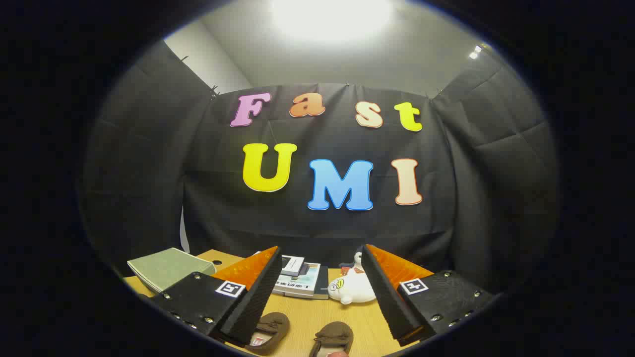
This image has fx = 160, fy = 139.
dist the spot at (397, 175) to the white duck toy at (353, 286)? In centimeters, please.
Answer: 70.0 cm
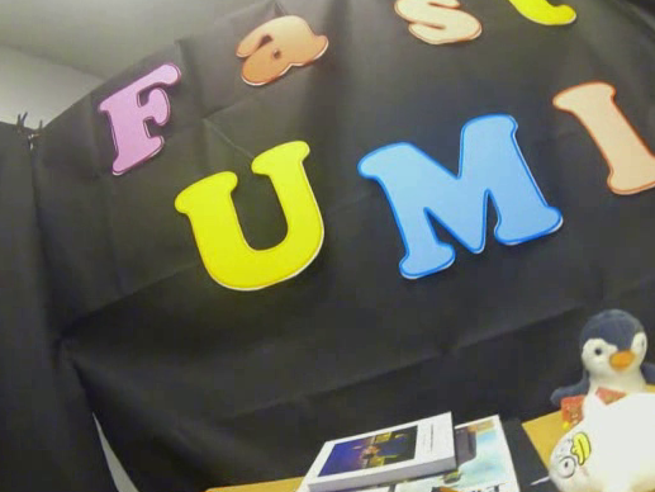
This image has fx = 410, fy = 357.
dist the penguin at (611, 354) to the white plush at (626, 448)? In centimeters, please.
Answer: 16.2 cm
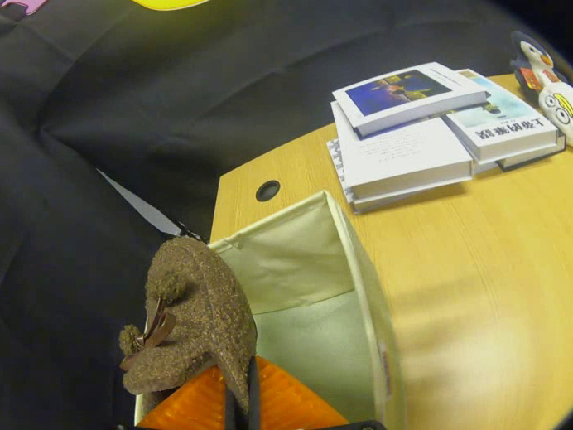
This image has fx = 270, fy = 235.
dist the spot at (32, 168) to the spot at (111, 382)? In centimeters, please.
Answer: 73.6 cm
